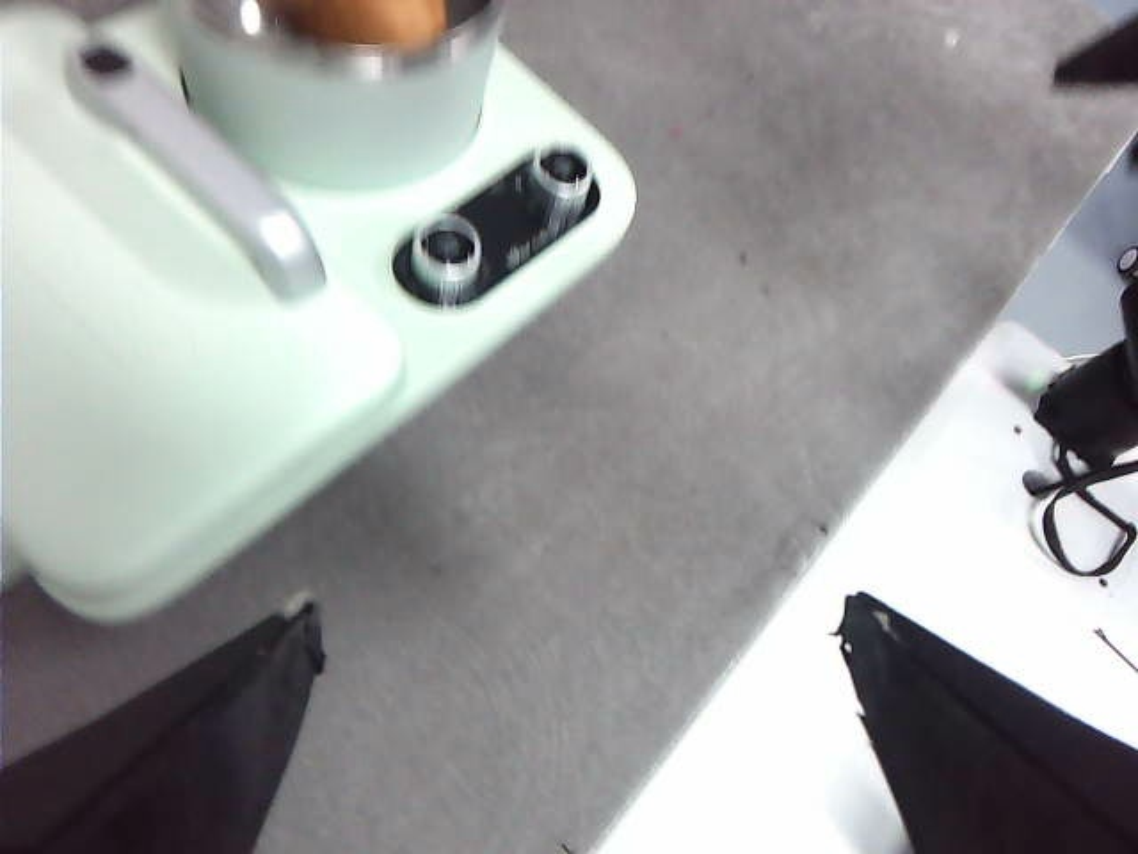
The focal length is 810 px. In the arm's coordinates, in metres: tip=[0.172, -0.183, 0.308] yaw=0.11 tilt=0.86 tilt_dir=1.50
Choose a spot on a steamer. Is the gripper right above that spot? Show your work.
Steamer: pixel (340, 88)
Where the gripper would land: (464, 777)
Gap right in the picture ≈ -0.077 m
Gap up in the picture ≈ 0.255 m
Picture right, in the arm's axes = (cos(yaw), sin(yaw)) = (cos(0.11), sin(0.11)) = (0.994, 0.110)
Picture up, in the arm's axes = (-sin(yaw), cos(yaw)) = (-0.110, 0.994)
Move = gap right · picture right + gap up · picture up = -0.077 · (0.994, 0.110) + 0.255 · (-0.110, 0.994) = (-0.105, 0.245) m
Goal = tip + move = (0.172, -0.183) + (-0.105, 0.245) = (0.067, 0.062) m
Length of the move = √((-0.105)² + 0.245²) = 0.267 m
Lined up (within 0.02 m)? 0.267 ≥ 0.02, so no
